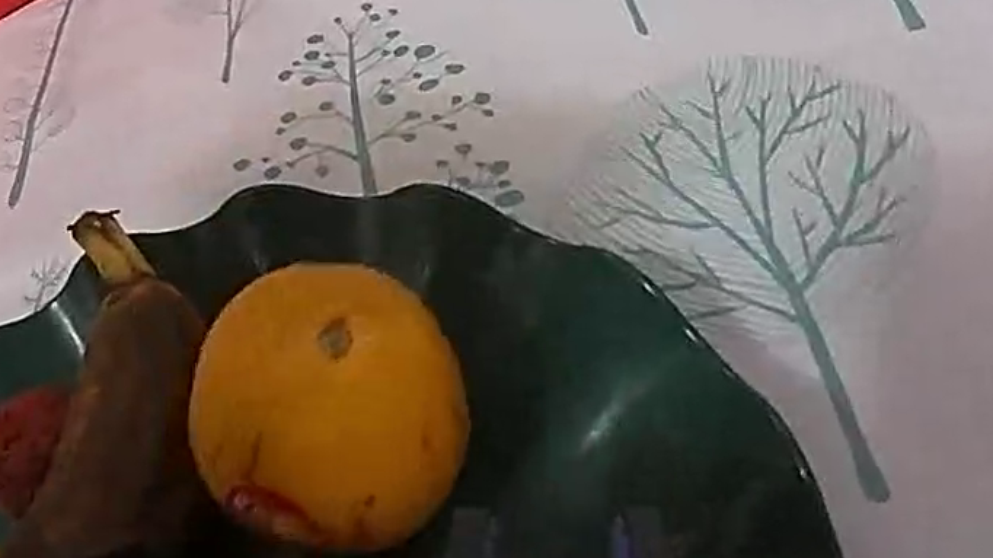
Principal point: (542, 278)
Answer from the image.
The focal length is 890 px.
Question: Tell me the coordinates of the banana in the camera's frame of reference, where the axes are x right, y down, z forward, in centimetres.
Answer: (-8.8, 2.4, 16.5)

